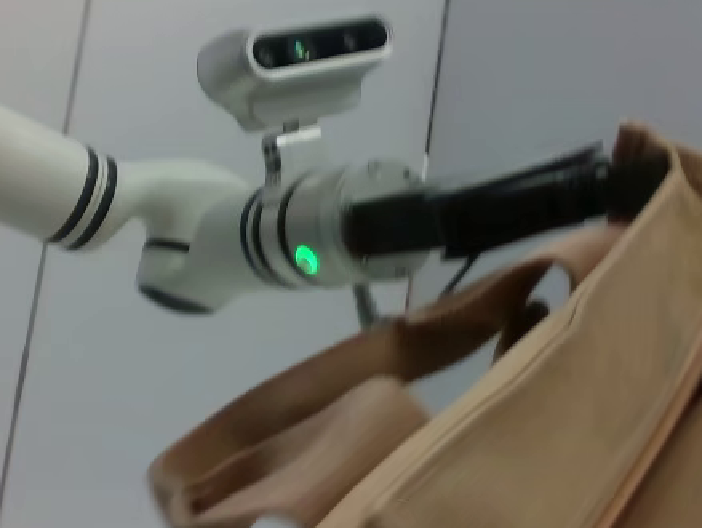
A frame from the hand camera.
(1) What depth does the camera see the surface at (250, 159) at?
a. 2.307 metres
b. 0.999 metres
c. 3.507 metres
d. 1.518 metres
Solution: b
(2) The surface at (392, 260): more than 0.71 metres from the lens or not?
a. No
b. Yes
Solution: a
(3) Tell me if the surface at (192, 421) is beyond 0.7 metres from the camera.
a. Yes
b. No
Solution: a
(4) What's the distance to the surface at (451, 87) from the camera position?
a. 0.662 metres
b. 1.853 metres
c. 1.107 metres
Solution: c
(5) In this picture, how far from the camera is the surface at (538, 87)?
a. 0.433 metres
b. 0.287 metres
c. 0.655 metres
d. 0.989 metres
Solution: d
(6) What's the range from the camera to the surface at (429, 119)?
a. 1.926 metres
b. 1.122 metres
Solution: b
